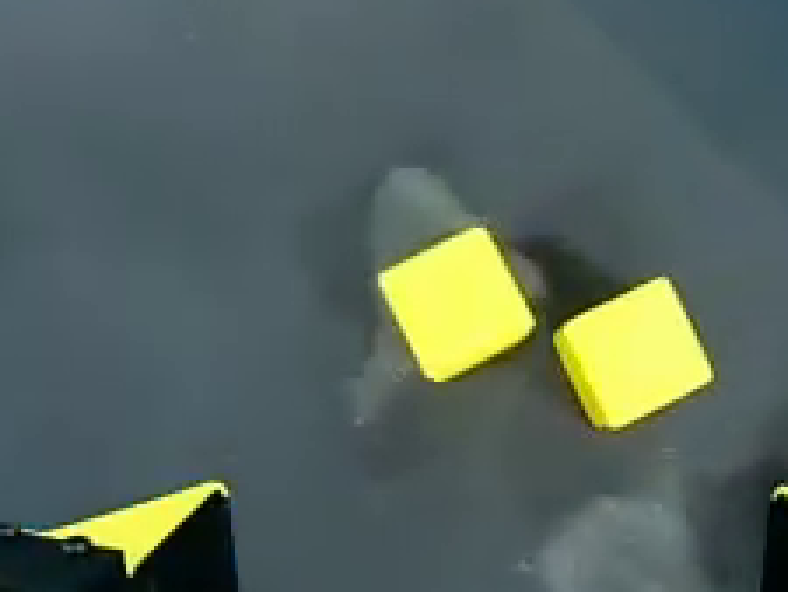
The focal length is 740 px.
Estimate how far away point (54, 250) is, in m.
0.211
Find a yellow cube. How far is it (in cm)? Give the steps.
Location: (457, 303)
Edges: (431, 251), (486, 360)
Apparent span = sqrt((486 - 431)^2 + (360 - 251)^2) = 122 px
Real span: about 3.1 cm
Distance from the camera = focal length * real span / apparent span = 740 * 3.1 / 122 = 18.8 cm
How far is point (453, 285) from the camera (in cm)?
18.6
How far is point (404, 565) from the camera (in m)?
0.195
